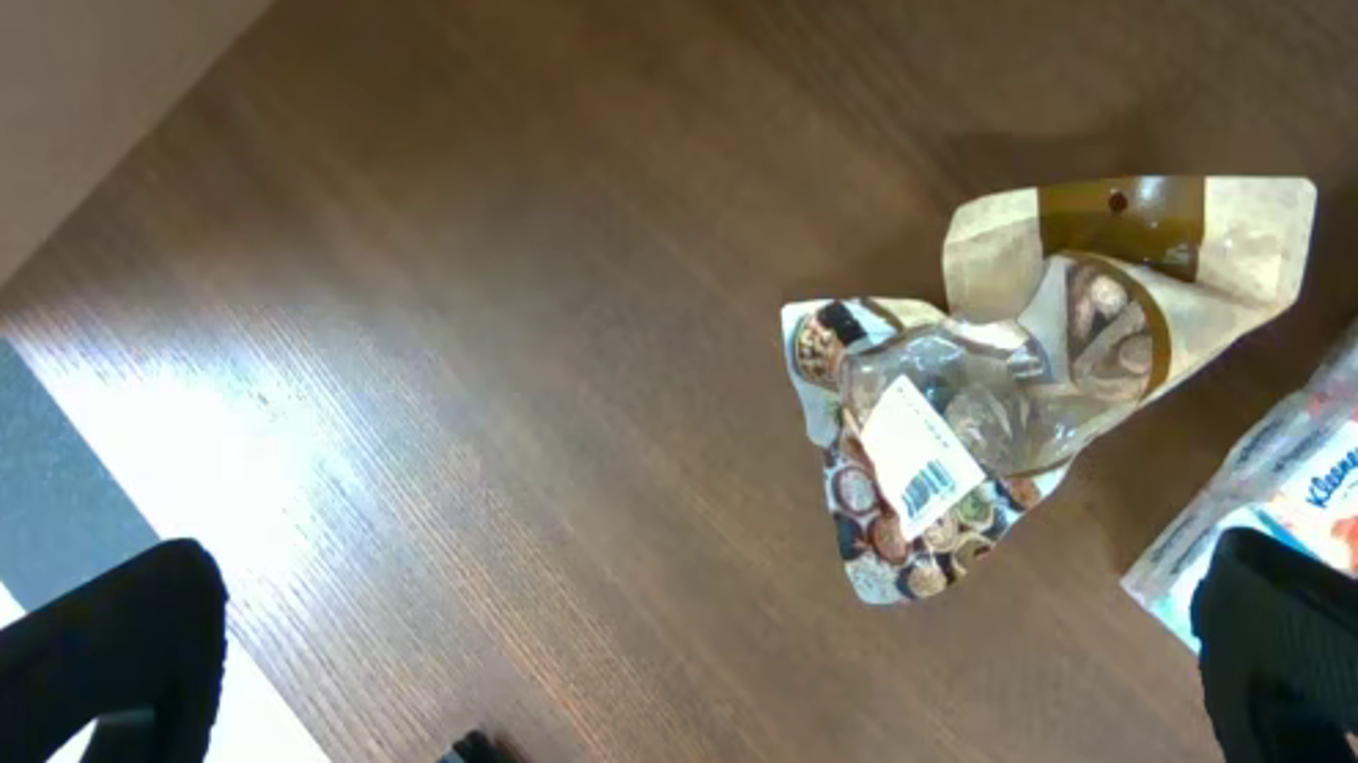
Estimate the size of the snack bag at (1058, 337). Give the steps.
Actual size ~ 20.4 cm
Endpoints: (828, 468), (1312, 193)
Size in the image = sqrt((1312 - 828)**2 + (468 - 193)**2) = 557 px
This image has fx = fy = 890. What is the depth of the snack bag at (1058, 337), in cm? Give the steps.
Depth = focal length * actual size / size in the image = 890 * 20.4 / 557 = 32.6 cm
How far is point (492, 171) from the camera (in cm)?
44.8
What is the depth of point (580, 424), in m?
0.418
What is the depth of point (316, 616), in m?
0.419
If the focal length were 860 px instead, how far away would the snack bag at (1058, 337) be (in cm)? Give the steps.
Depth = focal length * actual size / size in the image = 860 * 20.4 / 557 = 31.5 cm
